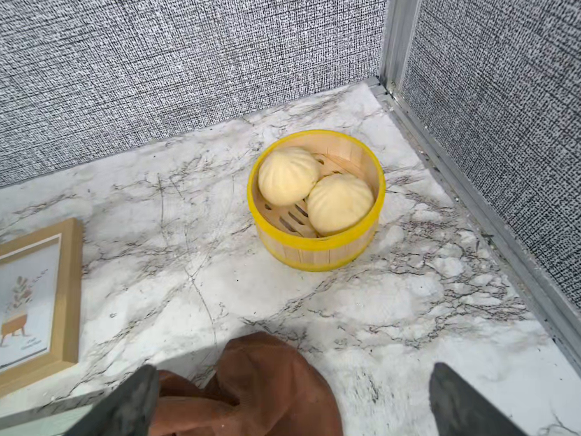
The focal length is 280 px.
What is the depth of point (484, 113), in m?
0.353
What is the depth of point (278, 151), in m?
0.336
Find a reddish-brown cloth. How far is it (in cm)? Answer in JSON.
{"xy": [267, 405], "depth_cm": 22.8}
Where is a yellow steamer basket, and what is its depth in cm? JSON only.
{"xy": [314, 251], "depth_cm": 29.3}
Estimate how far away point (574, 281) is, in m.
0.298
